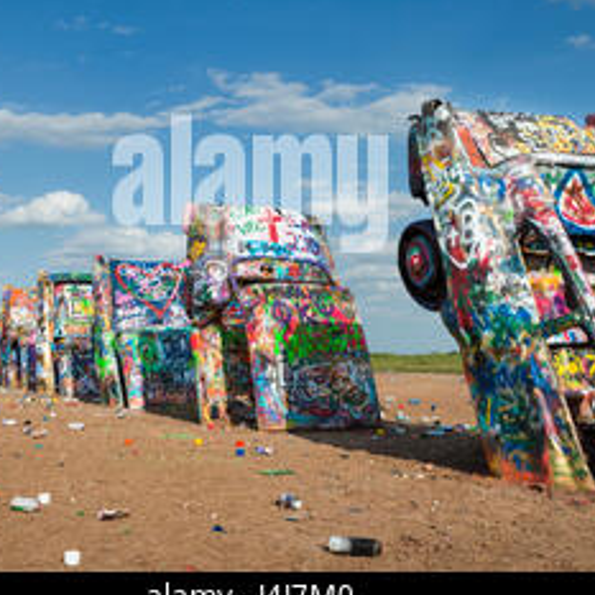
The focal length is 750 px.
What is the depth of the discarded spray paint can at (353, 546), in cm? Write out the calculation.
Edges: (325, 545), (382, 548)
True size ~ 35.7 cm
Size in pixels = sqrt((382 - 325)**2 + (548 - 545)**2) = 57 px
Depth = focal length * true size / size in pixels = 750 * 35.7 / 57 = 469.7 cm
